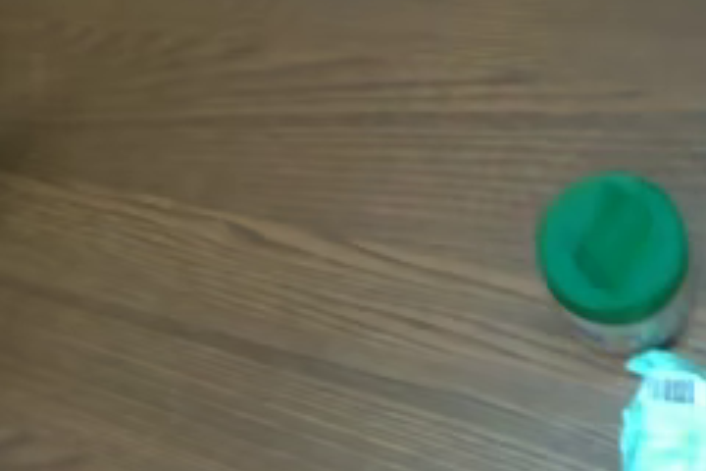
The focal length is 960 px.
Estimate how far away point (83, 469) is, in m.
0.557
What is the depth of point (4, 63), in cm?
71.4
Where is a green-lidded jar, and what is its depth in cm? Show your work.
Location: (610, 234)
Opposite edges: (540, 266), (687, 260)
Span in the image = √((687 − 540)² + (266 − 260)²) = 147 px
Physical span ≈ 6.2 cm
Distance from the camera = focal length × physical span ÷ span in the image = 960 × 6.2 ÷ 147 = 40.5 cm
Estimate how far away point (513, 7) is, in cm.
58.5
